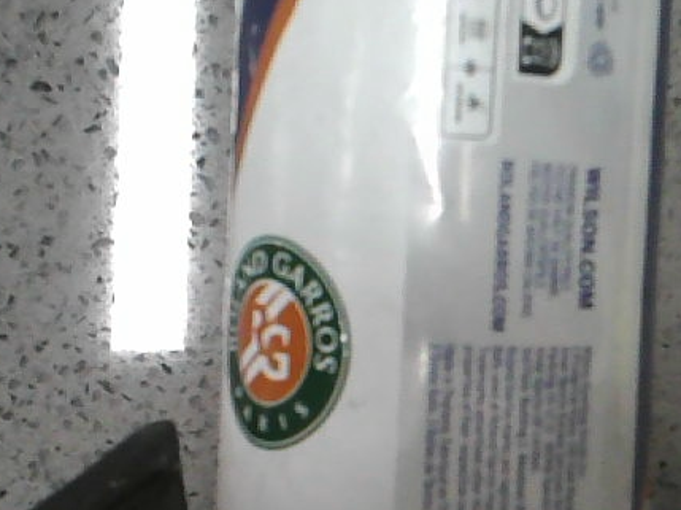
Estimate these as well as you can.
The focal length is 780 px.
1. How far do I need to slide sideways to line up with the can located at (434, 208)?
0.2 cm left
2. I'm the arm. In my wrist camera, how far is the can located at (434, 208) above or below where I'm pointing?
4.1 cm up
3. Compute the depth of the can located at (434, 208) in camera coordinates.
10.1 cm
